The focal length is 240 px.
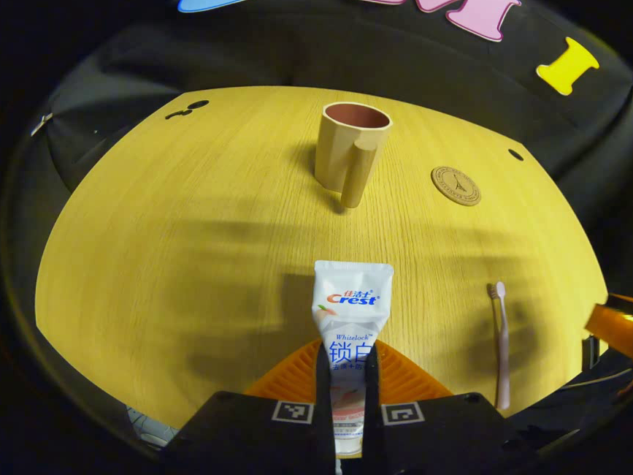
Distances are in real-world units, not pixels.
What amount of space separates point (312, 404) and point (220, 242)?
22.6 centimetres

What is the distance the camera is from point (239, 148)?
13.84 inches

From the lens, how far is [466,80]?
1.171 feet

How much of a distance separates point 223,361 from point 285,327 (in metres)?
0.074

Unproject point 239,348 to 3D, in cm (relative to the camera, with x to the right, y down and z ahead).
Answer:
(-7.6, 11.6, 18.9)

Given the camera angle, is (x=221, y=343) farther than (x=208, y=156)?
No

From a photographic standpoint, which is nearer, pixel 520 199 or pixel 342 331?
pixel 342 331

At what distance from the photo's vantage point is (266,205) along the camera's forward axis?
0.289m

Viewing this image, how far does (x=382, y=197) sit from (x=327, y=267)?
202mm

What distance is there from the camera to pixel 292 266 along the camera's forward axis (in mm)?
243

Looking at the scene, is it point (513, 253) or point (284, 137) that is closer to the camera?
point (513, 253)

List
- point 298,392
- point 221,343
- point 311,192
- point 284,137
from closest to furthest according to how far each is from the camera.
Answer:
point 298,392
point 221,343
point 311,192
point 284,137

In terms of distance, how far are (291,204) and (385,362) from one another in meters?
0.232

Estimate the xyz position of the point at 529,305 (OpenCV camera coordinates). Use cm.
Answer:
(30.4, 11.4, 22.0)

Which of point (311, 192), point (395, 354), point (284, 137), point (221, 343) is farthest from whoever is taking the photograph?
point (284, 137)

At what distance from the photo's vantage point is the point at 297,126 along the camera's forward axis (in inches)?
15.59

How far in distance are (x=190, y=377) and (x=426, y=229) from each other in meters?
0.341

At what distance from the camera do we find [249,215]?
0.279 m

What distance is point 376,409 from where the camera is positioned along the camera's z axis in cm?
6.7

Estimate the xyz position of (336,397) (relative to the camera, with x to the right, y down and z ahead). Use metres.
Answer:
(0.008, 0.109, 0.110)

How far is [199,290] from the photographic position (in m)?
0.219

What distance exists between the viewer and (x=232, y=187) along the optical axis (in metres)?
0.303

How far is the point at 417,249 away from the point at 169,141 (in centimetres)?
50.1
